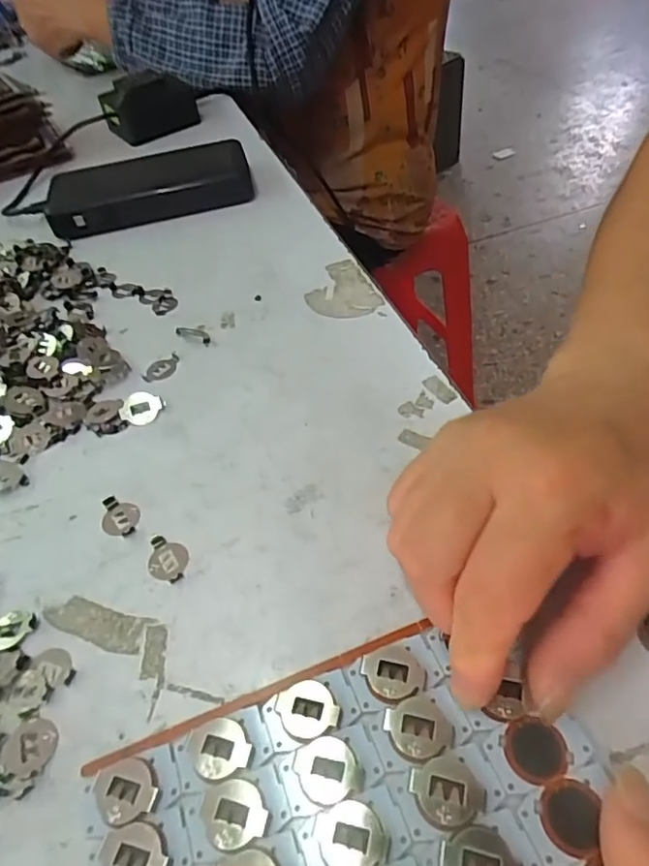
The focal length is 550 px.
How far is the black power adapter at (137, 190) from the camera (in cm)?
43.4
